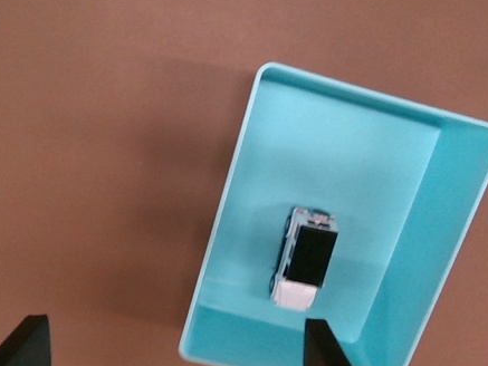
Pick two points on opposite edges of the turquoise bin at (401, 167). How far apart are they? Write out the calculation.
Real span ≈ 25.2 cm
Edge pixels: (219, 207), (447, 272)
Span in pixels = √((447 - 219)² + (272 - 207)²) = 237 px
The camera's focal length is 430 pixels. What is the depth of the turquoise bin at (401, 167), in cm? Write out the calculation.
Depth = focal length × real span / span in pixels = 430 × 25.2 / 237 = 45.7 cm
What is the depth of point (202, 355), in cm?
46.6
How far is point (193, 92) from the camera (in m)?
0.496
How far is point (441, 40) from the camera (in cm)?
47.4
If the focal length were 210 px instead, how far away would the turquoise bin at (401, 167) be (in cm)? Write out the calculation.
Depth = focal length × real span / span in pixels = 210 × 25.2 / 237 = 22.3 cm
